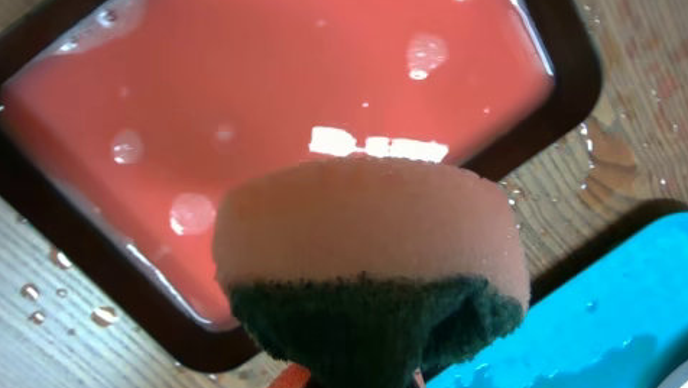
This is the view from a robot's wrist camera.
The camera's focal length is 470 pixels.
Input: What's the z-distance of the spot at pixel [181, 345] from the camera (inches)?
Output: 10.1 in
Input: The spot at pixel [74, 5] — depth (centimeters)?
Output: 20.9 cm
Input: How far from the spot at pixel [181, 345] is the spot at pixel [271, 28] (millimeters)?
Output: 175 mm
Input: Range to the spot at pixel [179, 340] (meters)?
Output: 0.257 m
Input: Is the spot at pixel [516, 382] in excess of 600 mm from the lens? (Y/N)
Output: N
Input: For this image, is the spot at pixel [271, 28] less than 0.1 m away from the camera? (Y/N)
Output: N
